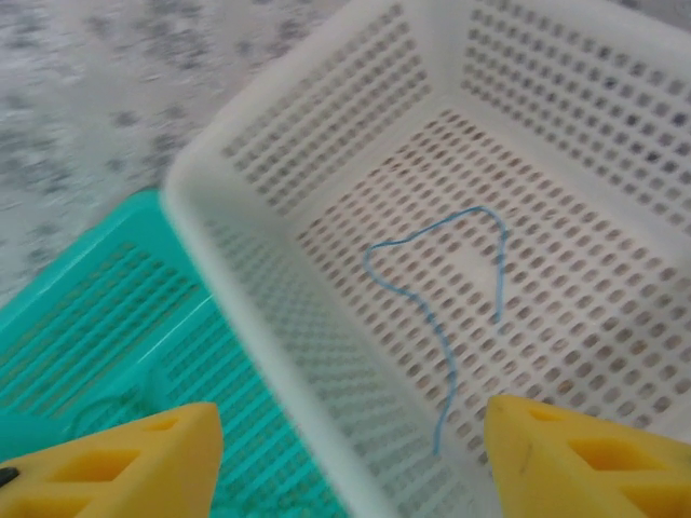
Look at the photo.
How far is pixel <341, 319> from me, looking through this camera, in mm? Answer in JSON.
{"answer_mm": 308}
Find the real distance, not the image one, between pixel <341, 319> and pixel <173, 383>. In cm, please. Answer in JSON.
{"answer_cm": 15.6}
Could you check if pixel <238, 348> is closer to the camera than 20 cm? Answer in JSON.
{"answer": false}
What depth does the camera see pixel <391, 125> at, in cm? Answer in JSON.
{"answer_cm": 35.3}
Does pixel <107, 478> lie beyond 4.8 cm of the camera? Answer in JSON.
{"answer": true}
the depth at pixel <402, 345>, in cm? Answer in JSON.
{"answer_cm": 29.4}
